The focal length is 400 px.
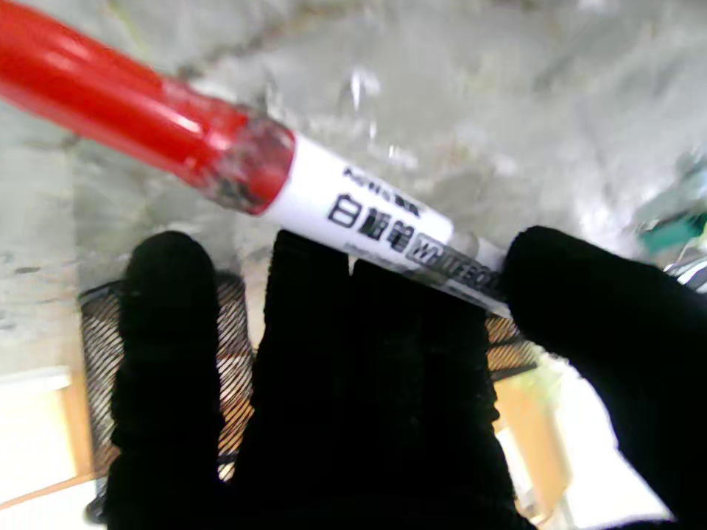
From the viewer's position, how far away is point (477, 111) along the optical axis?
0.11 meters

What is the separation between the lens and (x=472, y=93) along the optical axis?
0.320 ft

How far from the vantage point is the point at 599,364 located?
6.4 centimetres

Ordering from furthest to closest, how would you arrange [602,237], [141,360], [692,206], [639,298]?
[602,237]
[692,206]
[141,360]
[639,298]

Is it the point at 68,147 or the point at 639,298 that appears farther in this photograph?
the point at 68,147

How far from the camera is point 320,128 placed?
100 millimetres

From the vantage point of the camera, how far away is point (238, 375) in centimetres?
21.9

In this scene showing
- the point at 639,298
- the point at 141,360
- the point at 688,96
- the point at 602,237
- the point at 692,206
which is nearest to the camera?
the point at 639,298

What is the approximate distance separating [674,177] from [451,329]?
0.625ft

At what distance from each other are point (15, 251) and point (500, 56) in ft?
0.49

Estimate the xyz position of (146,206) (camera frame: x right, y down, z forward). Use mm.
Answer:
(-60, -17, 119)

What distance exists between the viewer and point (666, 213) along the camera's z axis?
0.947 ft

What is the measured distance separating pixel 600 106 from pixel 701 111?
0.167 ft

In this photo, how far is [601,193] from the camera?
0.663ft

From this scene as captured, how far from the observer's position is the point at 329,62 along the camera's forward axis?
7.9 cm

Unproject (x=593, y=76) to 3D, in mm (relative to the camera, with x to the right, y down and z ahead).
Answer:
(62, -49, 101)

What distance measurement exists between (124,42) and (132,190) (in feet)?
0.17

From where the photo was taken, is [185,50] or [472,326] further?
[472,326]

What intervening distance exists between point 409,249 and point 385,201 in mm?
11

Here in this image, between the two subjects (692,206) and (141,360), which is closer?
(141,360)

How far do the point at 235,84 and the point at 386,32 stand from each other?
31mm

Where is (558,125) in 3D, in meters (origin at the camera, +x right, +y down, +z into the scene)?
(0.064, -0.044, 0.123)

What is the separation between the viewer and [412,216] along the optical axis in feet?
0.24
